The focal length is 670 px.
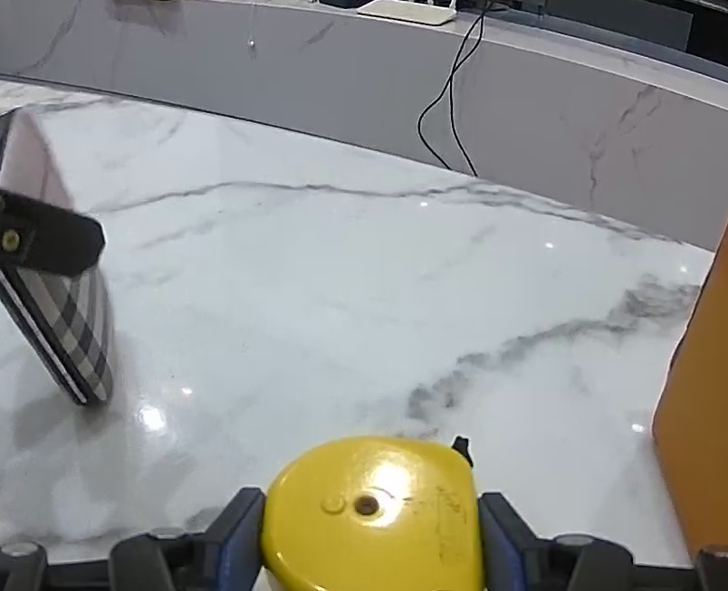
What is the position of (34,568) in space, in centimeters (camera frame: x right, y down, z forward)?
(-4.5, 3.6, 7.9)

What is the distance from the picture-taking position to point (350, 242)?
0.35 metres

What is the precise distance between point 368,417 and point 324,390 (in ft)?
0.07

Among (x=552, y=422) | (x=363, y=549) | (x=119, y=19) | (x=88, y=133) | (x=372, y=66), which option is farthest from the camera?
(x=119, y=19)

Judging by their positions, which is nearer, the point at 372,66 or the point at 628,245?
the point at 628,245

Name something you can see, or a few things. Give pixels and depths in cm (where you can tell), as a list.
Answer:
- marble table [292,279]: 31.6 cm
- yellow tape measure [384,534]: 12.2 cm
- checked case [62,320]

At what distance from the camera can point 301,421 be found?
240mm

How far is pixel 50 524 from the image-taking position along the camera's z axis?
19.2 cm

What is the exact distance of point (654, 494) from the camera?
21.8 cm

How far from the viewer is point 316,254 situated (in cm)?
33.7

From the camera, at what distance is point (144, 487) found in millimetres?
209

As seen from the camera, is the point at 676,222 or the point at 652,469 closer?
the point at 652,469

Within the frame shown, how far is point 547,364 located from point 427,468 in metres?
0.16

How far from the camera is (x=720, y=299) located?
203 millimetres

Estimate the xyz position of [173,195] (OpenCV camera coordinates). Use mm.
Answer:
(-112, -60, 386)

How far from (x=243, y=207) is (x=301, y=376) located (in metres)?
0.15

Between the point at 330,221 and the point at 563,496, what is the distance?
0.20 metres

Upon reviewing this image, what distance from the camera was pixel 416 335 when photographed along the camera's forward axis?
0.943 feet
